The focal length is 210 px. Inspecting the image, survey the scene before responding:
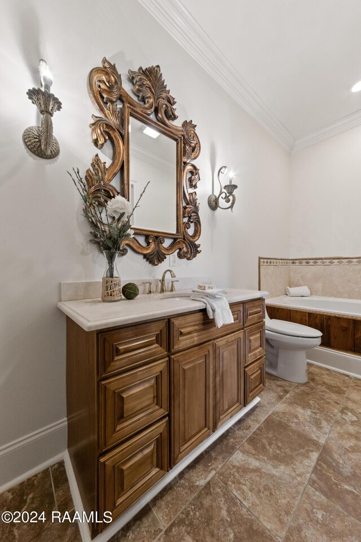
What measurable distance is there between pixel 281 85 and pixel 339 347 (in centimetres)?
290

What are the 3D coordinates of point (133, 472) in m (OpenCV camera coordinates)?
(-0.19, 0.81, 0.83)

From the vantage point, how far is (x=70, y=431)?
111cm

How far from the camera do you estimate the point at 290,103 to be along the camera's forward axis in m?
2.48

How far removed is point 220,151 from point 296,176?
1.87m

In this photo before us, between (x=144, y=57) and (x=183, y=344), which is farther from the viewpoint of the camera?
(x=144, y=57)

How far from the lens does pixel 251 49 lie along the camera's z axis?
186 centimetres

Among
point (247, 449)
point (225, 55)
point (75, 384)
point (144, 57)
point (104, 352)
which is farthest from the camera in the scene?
point (225, 55)

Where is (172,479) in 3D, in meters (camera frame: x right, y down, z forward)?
(-0.04, 1.05, 1.03)

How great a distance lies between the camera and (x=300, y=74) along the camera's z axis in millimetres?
2117

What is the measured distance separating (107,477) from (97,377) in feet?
1.25

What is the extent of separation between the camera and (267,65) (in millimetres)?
2012

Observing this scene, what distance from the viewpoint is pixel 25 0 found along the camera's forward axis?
1.05 m

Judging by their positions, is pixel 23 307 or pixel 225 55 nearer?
pixel 23 307

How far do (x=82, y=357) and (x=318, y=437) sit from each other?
4.99 ft

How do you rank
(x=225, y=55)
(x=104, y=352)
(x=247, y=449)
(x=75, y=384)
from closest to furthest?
(x=104, y=352)
(x=75, y=384)
(x=247, y=449)
(x=225, y=55)

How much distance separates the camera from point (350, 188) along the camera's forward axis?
277cm

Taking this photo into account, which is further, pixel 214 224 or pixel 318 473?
pixel 214 224

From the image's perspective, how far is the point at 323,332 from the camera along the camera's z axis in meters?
2.29

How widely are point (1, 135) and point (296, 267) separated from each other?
11.7ft

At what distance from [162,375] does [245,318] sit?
74cm

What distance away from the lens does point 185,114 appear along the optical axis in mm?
1771

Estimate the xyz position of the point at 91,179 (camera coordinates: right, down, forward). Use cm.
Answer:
(-54, -55, 124)
